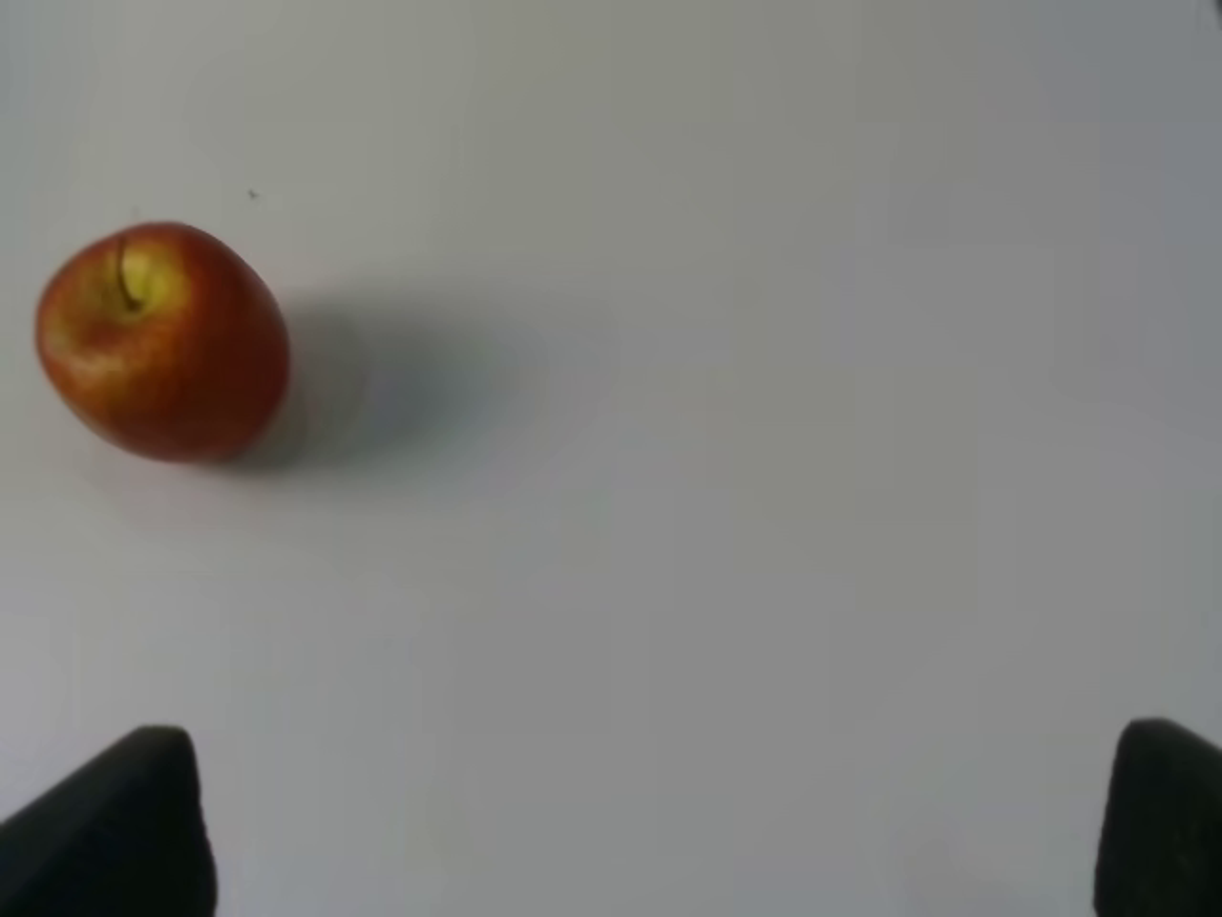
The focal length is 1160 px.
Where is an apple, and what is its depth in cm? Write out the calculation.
Location: (163, 342)
Edge pixels: (87, 426), (247, 266)
Apparent size = √((247 - 87)² + (426 - 266)²) = 226 px
True size ≈ 7.5 cm
Depth = focal length · true size / apparent size = 1160 · 7.5 / 226 = 38.5 cm
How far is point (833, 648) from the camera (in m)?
0.409
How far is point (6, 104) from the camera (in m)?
0.506
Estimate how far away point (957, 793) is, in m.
0.395
